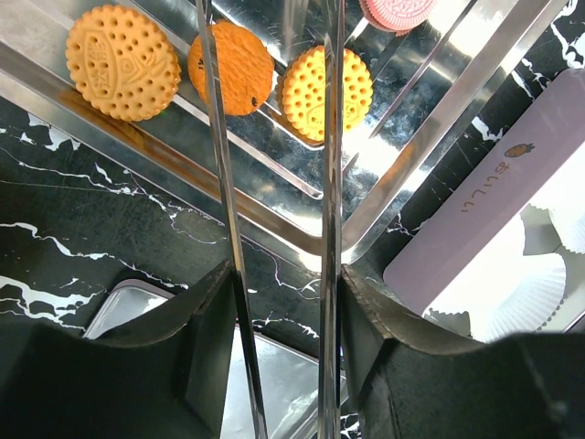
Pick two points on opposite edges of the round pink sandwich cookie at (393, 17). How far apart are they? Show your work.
Physical size ≈ 3.3 cm
Edges: (366, 17), (427, 17)
Size in pixels = 427 - 366 = 61 px
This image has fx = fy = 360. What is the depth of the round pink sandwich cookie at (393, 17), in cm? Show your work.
Distance from the camera = focal length × physical size / size in pixels = 360 × 3.3 / 61 = 19.5 cm
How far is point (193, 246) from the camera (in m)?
0.215
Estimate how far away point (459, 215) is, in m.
0.228
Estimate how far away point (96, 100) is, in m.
0.164
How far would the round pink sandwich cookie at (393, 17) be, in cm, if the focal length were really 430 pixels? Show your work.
Distance from the camera = focal length × physical size / size in pixels = 430 × 3.3 / 61 = 23.3 cm
